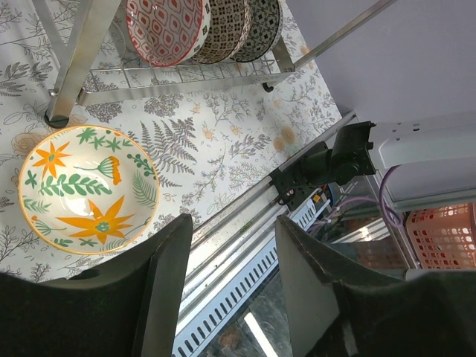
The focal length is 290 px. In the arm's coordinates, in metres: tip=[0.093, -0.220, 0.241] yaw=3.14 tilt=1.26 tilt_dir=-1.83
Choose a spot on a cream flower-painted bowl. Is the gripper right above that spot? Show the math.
Cream flower-painted bowl: pixel (88, 185)
Where the gripper would land: (107, 246)
Offset right in the picture ≈ -0.033 m
Offset up in the picture ≈ 0.062 m
Picture right, in the arm's axes = (cos(yaw), sin(yaw)) = (cos(3.14), sin(3.14)) = (-1.000, 0.002)
Picture up, in the arm's axes = (-sin(yaw), cos(yaw)) = (-0.002, -1.000)
Move = offset right × picture right + offset up × picture up = -0.033 × (-1.000, 0.002) + 0.062 × (-0.002, -1.000) = (0.033, -0.062) m
New position = tip + move = (0.093, -0.220) + (0.033, -0.062) = (0.126, -0.282) m
Distance to move = √(0.033² + (-0.062)²) = 0.070 m
Lined up (within 0.02 m)? 0.070 ≥ 0.02, so no
